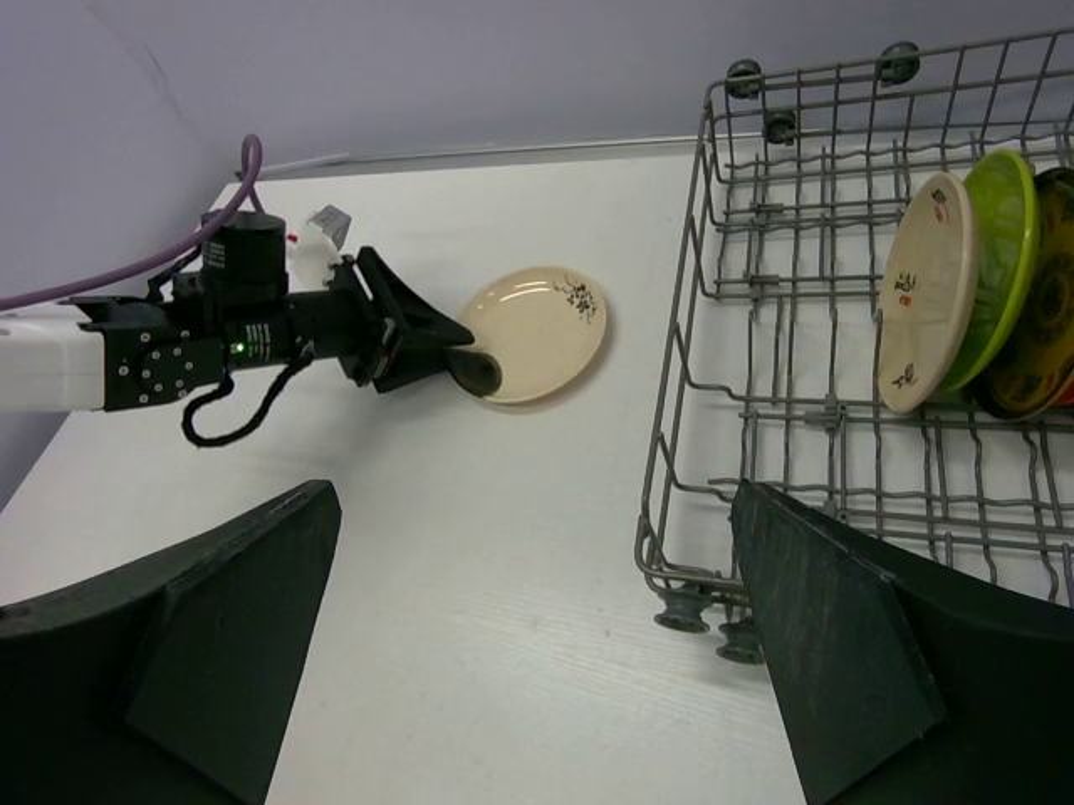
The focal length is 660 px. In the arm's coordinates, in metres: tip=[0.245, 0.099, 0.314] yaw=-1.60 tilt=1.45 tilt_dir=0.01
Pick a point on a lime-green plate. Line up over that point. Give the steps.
Lime-green plate: at (1001, 192)
Where the gripper would land: (701, 706)
Gap right in the image: about 0.221 m
Gap up in the image: about 0.246 m
Image right, in the arm's axes = (cos(yaw), sin(yaw)) = (cos(-1.60), sin(-1.60)) = (-0.029, -1.000)
Image up, in the arm's axes = (-sin(yaw), cos(yaw)) = (1.000, -0.029)
Move = gap right * image right + gap up * image up = 0.221 * (-0.029, -1.000) + 0.246 * (1.000, -0.029) = (0.240, -0.228) m
Goal = tip + move = (0.245, 0.099) + (0.240, -0.228) = (0.485, -0.129) m
Length of the move = sqrt(0.240^2 + (-0.228)^2) = 0.331 m
Lined up already (within 0.02 m)? 0.331 >= 0.02, so no
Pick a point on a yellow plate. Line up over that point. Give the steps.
Yellow plate: at (1031, 373)
Where the gripper would land: (701, 706)
Gap right in the image: about 0.217 m
Gap up in the image: about 0.155 m
Image right, in the arm's axes = (cos(yaw), sin(yaw)) = (cos(-1.60), sin(-1.60)) = (-0.029, -1.000)
Image up, in the arm's axes = (-sin(yaw), cos(yaw)) = (1.000, -0.029)
Move = gap right * image right + gap up * image up = 0.217 * (-0.029, -1.000) + 0.155 * (1.000, -0.029) = (0.149, -0.221) m
Goal = tip + move = (0.245, 0.099) + (0.149, -0.221) = (0.394, -0.122) m
Length of the move = sqrt(0.149^2 + (-0.221)^2) = 0.267 m
Lined up already (within 0.02 m)? 0.267 >= 0.02, so no
